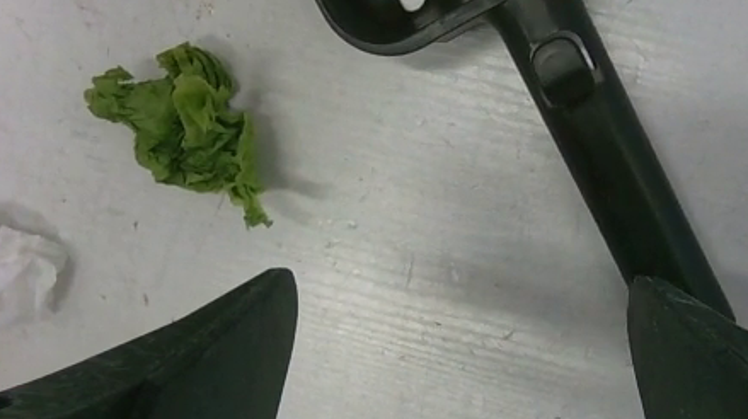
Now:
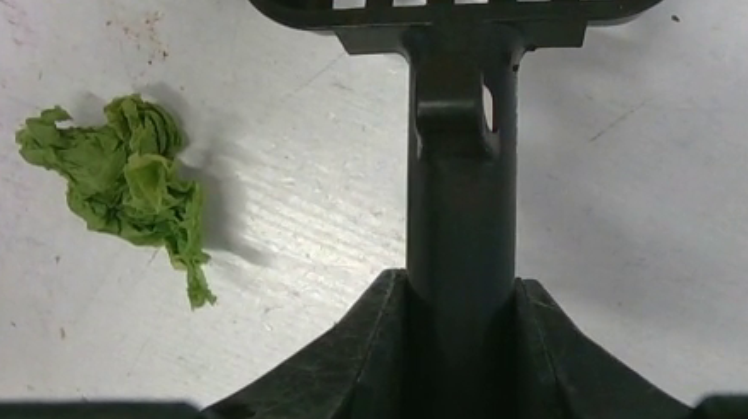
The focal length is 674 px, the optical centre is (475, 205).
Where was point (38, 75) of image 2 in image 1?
[106, 51]
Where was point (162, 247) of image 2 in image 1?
[224, 193]
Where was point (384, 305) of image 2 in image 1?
on the gripper
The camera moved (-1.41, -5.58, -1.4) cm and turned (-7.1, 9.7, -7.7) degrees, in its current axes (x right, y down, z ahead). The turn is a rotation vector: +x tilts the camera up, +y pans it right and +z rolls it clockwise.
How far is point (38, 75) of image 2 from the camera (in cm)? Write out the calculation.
In image 1: (106, 51)
Lens distortion: small
Corrected for the turn = (106, 51) rotated by (7.1, -9.7, 7.7) degrees = (-45, -130)
Disparity in y = -130 − 75 = -205 px
Pixels from centre = -130 − 205 = -335 px
Depth = (focal length × move down − pixels from centre × move ahead) / disparity = (674 × (-5.58) − (-335) × (-1.4)) / (-205) = (-3760.92 − 469) / (-205) = -4229.92 / (-205) = 20.6 cm
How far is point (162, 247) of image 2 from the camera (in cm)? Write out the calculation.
In image 1: (224, 193)
Lens distortion: small
Corrected for the turn = (224, 193) rotated by (7.1, -9.7, 7.7) degrees = (90, 59)
Disparity in y = 59 − 247 = -188 px
Pixels from centre = 59 − 205 = -146 px
Depth = (focal length × move down − pixels from centre × move ahead) / disparity = (674 × (-5.58) − (-146) × (-1.4)) / (-188) = (-3760.92 − 204.4) / (-188) = -3965.32 / (-188) = 21.1 cm
